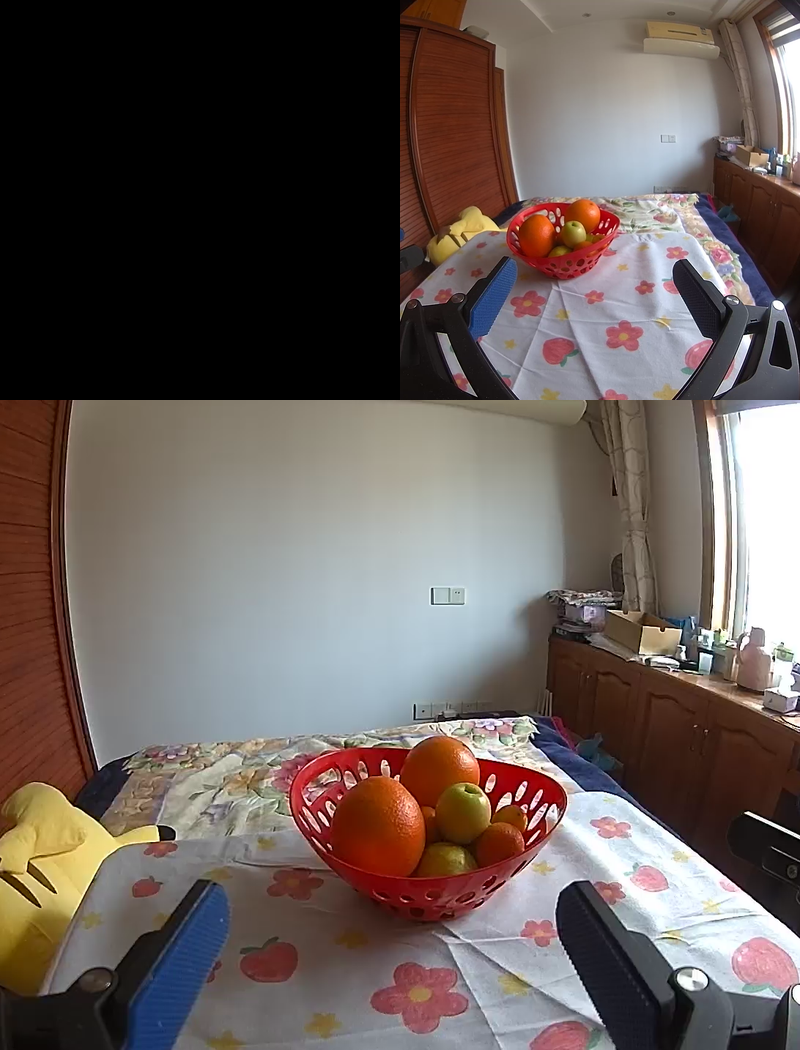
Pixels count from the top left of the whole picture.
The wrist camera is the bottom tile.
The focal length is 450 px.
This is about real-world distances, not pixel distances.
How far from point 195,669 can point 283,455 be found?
111.2 centimetres

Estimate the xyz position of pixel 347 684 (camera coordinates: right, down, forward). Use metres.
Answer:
(-0.259, -0.200, 2.227)

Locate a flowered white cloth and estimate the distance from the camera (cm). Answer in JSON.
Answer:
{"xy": [414, 1017], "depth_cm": 26.8}

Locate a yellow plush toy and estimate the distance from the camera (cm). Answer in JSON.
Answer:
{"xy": [25, 871], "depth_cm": 45.8}

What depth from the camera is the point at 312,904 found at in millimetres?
384

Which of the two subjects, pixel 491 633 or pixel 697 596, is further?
pixel 491 633

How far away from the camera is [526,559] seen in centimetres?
219.8

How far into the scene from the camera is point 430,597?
2.170 m

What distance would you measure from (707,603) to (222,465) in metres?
2.287

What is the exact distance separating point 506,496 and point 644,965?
239.4cm

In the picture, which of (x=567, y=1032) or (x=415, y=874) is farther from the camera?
(x=415, y=874)

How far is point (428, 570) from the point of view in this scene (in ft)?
6.960

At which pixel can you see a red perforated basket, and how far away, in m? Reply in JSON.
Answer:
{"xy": [489, 884], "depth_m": 0.308}

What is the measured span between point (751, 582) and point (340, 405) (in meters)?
2.057

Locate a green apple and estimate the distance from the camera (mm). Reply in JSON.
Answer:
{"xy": [463, 810], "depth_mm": 370}

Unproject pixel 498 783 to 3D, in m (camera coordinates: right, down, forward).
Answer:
(0.104, 0.061, 0.466)

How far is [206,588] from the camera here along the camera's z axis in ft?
6.285

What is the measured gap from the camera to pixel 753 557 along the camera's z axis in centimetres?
145.1

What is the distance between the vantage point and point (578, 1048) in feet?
0.754

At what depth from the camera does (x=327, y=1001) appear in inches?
11.00

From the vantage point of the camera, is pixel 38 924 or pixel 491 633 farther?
pixel 491 633
